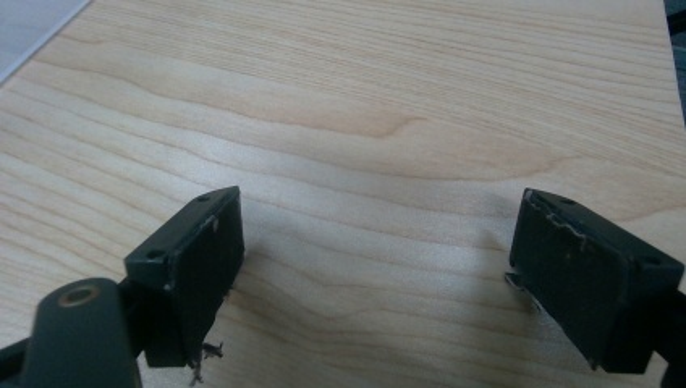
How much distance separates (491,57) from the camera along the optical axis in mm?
142

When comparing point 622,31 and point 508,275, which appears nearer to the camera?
point 508,275

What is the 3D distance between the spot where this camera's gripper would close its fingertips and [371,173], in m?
0.013

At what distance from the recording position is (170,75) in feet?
0.451

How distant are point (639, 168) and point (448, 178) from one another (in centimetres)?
6.5

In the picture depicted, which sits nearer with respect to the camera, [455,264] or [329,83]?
[455,264]

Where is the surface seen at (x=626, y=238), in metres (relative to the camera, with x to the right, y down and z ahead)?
(0.053, 0.008, 0.065)

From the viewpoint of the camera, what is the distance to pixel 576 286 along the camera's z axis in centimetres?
6.9

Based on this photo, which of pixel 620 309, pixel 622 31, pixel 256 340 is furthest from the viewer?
pixel 622 31

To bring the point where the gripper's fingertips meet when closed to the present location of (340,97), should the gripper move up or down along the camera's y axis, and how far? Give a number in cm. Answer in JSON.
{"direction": "up", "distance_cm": 4.2}

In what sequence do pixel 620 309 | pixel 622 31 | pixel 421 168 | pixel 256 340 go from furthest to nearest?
pixel 622 31
pixel 421 168
pixel 256 340
pixel 620 309

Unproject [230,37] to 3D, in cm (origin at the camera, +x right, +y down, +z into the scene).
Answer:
(-4.7, -6.6, 14.8)

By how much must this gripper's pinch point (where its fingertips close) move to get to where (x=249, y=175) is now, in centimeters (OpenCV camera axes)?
(-3.9, -1.3, 0.3)

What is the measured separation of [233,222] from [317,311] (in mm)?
33

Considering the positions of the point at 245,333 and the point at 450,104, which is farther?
the point at 450,104

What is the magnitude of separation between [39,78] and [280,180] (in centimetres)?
10.9

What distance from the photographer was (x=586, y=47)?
0.144 m

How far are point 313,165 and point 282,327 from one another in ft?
0.168

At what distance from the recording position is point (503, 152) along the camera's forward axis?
119 mm

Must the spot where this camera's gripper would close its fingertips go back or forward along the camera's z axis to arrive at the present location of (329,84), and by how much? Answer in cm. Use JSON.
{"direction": "forward", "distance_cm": 2.2}

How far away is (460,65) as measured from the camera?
13.9cm

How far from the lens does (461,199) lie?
0.364 ft

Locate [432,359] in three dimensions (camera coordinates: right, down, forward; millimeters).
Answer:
(23, 42, 89)

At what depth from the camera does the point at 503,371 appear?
0.088 meters

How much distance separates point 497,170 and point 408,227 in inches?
1.47

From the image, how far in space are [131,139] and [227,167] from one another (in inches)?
1.47

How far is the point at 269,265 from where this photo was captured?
0.331 ft
